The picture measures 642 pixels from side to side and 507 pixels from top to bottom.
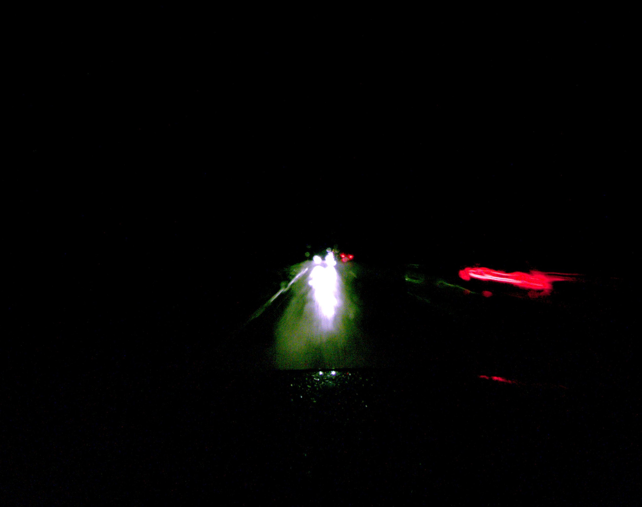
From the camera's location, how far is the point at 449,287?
17.5 feet

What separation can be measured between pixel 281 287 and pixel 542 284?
8.40 meters

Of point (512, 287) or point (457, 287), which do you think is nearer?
point (512, 287)

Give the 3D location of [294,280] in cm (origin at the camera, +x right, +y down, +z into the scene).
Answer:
(-164, 142, 1333)

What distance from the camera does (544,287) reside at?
3.19 meters

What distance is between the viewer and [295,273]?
1580 cm

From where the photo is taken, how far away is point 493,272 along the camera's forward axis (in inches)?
161

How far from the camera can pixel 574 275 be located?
2.88 metres

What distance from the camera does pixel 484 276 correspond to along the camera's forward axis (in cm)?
446

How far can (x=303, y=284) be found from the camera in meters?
11.9

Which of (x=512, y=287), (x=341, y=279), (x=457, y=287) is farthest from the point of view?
(x=341, y=279)

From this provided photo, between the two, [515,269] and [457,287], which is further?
[457,287]

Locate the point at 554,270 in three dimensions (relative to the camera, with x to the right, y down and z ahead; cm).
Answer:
(315, 20, 306)

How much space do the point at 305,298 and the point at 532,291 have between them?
640 cm

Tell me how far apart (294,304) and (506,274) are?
565cm

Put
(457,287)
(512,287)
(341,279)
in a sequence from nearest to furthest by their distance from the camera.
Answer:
(512,287) < (457,287) < (341,279)

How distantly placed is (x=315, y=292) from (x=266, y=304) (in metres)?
3.00

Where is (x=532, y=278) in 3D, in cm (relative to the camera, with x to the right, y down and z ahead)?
(307, 33, 329)

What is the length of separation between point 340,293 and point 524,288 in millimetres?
6340

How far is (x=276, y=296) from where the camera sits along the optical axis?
8237mm

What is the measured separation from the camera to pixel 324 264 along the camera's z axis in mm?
28468

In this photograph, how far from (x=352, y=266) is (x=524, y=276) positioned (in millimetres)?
23046
